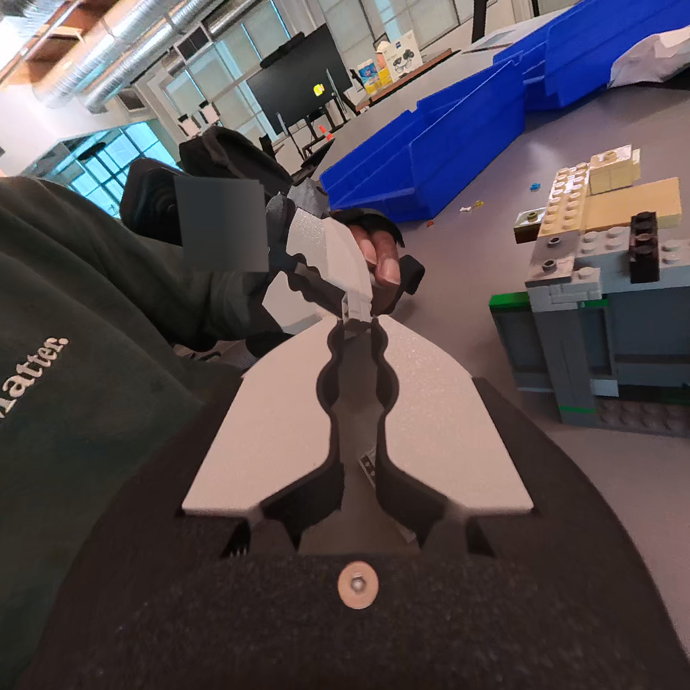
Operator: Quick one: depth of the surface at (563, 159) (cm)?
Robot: Depth: 40.5 centimetres.
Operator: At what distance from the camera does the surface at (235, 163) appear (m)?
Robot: Around 1.418 metres.
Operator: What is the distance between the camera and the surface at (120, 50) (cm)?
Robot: The depth is 450.0 centimetres.
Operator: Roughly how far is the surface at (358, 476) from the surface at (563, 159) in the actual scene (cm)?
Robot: The distance is about 44.0 centimetres.
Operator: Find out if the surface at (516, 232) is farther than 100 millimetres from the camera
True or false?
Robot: true
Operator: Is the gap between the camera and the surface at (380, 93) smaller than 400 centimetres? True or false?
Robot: true
